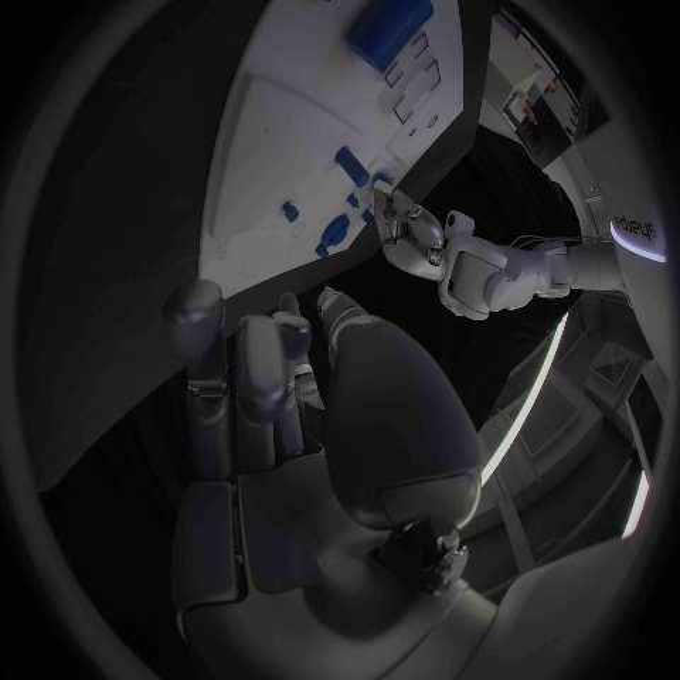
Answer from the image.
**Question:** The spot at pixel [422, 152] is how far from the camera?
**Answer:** about 277 millimeters

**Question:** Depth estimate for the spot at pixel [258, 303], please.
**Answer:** about 363 millimeters

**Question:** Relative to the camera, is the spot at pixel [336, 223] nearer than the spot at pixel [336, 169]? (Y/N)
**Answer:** N

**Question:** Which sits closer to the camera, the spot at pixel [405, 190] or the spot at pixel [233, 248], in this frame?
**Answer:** the spot at pixel [233, 248]

